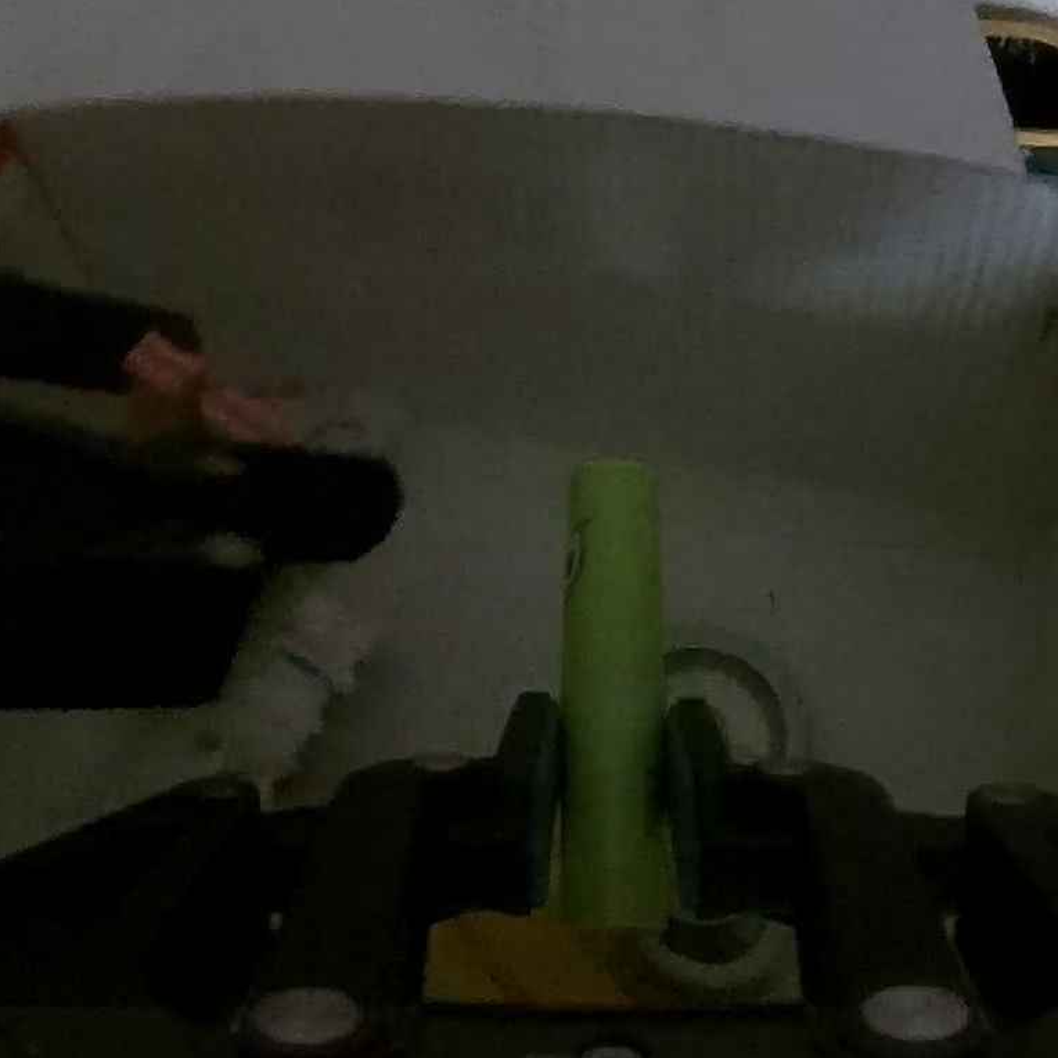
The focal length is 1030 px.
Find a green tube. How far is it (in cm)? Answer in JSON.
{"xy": [618, 880], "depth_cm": 13.0}
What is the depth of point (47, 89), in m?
0.412
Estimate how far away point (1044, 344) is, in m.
0.196
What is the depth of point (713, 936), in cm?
18.9
